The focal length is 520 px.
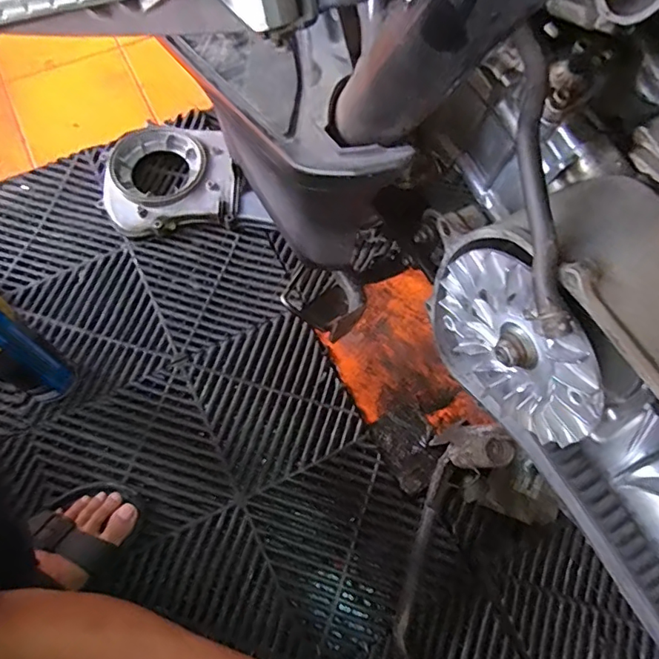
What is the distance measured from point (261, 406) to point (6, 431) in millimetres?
321

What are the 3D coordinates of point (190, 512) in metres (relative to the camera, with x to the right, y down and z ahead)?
(-0.165, 0.218, 0.594)

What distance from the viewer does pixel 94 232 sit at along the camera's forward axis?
30.98 inches

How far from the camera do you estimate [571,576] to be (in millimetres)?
556

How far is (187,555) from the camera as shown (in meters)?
0.58

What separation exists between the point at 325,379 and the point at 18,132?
62.9cm

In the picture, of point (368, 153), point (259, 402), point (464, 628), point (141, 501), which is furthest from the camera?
point (259, 402)

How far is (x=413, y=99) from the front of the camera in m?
0.26

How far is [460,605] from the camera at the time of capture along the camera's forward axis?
0.55 m

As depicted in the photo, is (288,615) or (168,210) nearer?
(288,615)

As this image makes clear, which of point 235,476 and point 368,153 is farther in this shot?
point 235,476

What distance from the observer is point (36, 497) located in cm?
60.5

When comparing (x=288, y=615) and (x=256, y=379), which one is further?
(x=256, y=379)

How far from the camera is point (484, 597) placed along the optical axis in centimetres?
54.4

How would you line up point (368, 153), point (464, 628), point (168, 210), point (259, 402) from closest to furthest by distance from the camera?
point (368, 153) < point (464, 628) < point (259, 402) < point (168, 210)

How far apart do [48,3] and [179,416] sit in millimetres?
505

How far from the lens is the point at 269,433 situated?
642mm

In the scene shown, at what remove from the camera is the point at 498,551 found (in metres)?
0.56

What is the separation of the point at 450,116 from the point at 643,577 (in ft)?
1.17

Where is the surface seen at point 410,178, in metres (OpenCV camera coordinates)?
(0.068, -0.125, 0.450)

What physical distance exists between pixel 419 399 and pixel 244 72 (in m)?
0.41

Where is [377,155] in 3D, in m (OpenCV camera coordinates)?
(0.027, -0.095, 0.298)

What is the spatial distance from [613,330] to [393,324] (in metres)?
0.46
